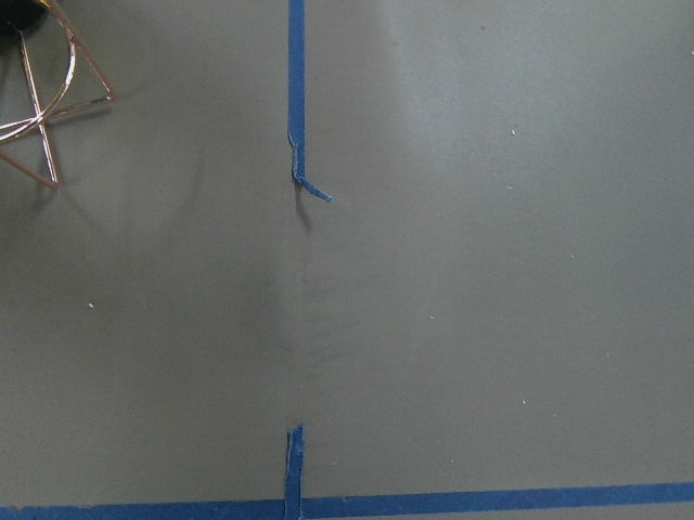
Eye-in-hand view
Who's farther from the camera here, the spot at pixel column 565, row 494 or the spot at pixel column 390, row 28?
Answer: the spot at pixel column 390, row 28
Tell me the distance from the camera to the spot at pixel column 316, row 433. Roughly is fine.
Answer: 27 centimeters
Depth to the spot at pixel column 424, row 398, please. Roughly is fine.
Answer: 28 centimeters
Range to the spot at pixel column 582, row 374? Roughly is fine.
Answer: 29 centimeters
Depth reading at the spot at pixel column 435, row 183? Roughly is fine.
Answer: 31 centimeters
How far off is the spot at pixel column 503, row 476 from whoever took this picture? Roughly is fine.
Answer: 27 centimeters
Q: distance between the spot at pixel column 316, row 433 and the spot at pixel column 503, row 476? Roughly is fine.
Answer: 10 centimeters
